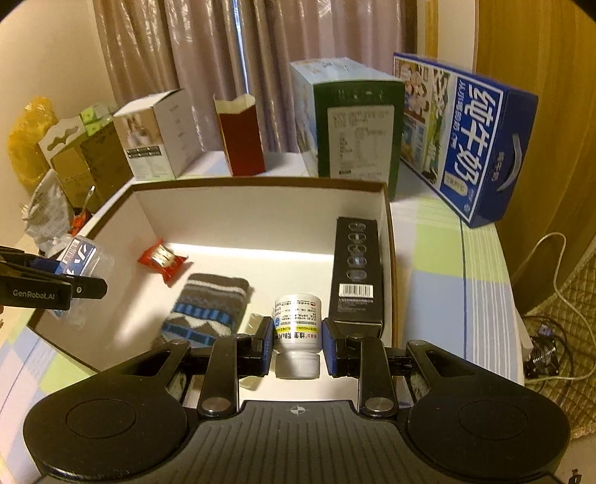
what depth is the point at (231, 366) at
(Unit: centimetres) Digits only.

7.4

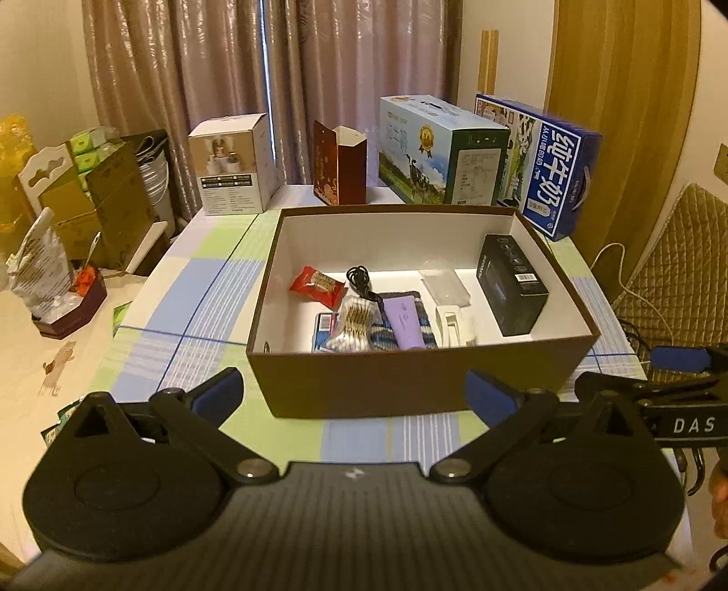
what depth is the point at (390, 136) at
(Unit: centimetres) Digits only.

65.8

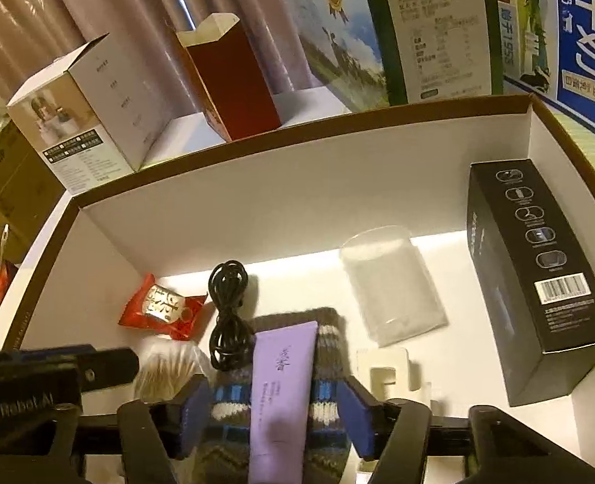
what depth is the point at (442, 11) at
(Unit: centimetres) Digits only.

26.3

